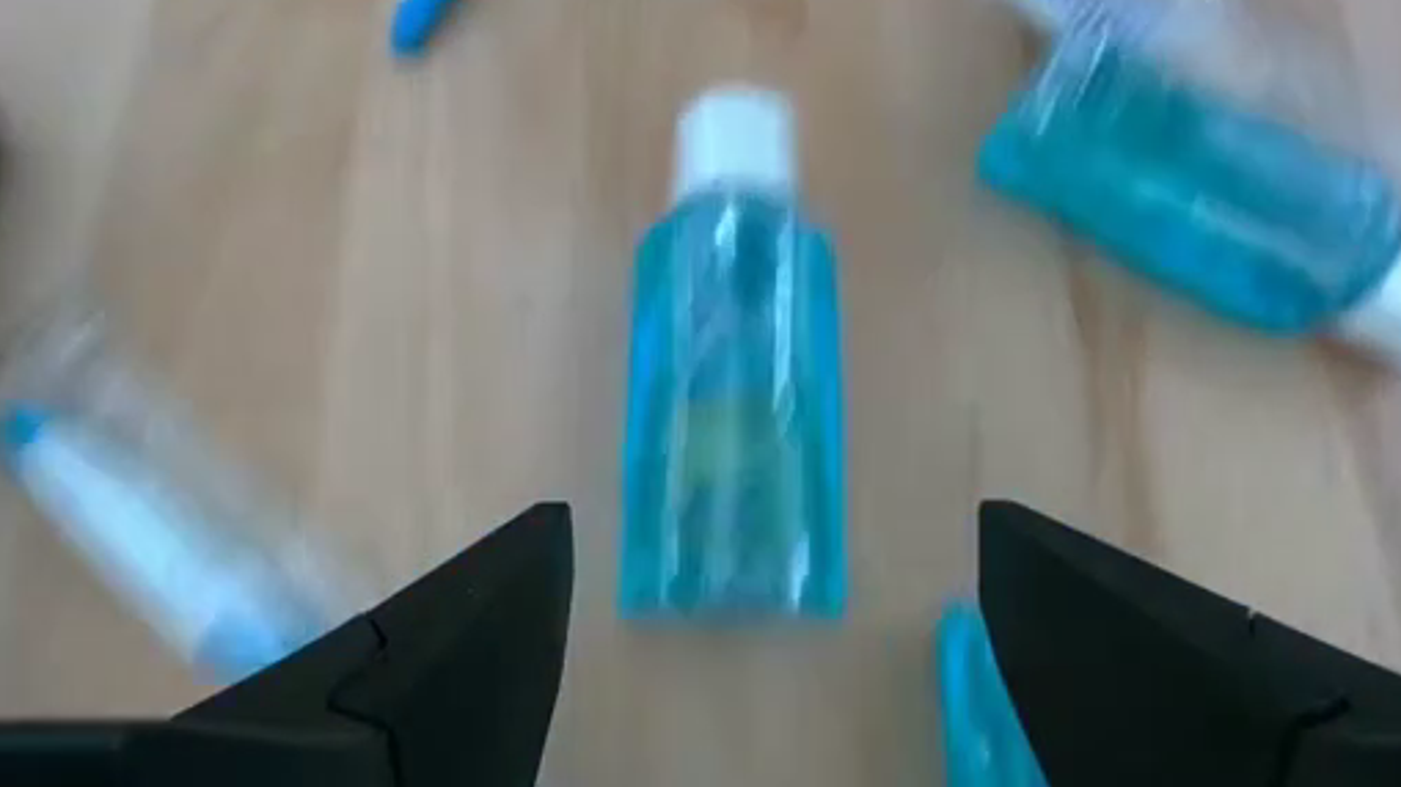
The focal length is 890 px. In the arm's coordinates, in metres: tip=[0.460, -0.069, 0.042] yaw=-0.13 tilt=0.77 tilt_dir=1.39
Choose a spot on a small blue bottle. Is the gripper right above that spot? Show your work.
Small blue bottle: at (733, 394)
Where the gripper would land: (746, 569)
Offset right in the image ≈ -0.002 m
Offset up in the image ≈ 0.026 m
Image right, in the arm's axes = (cos(yaw), sin(yaw)) = (cos(-0.13), sin(-0.13)) = (0.992, -0.130)
Image up, in the arm's axes = (-sin(yaw), cos(yaw)) = (0.130, 0.992)
Move = offset right × image right + offset up × image up = -0.002 × (0.992, -0.130) + 0.026 × (0.130, 0.992) = (0.001, 0.026) m
Goal = tip + move = (0.460, -0.069) + (0.001, 0.026) = (0.461, -0.043) m
Length of the move = √(0.001² + 0.026²) = 0.026 m
Lined up (within 0.02 m)? 0.026 ≥ 0.02, so no
